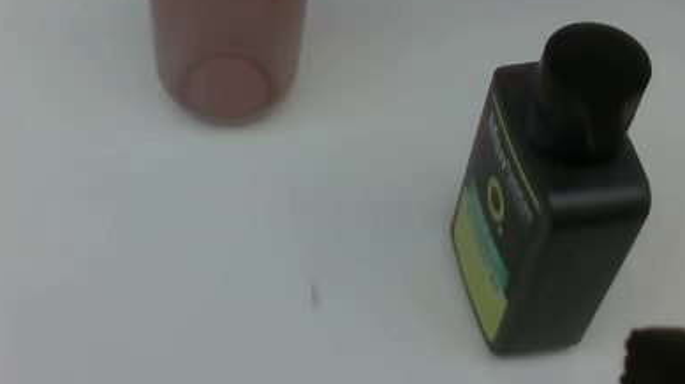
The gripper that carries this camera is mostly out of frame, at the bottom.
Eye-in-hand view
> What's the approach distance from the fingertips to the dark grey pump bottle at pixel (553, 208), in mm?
190 millimeters
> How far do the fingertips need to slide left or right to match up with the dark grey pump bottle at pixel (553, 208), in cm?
Right by 9.1 centimeters
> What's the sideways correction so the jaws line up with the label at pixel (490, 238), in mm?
Right by 84 millimeters
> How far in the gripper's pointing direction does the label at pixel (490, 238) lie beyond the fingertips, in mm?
233 millimeters
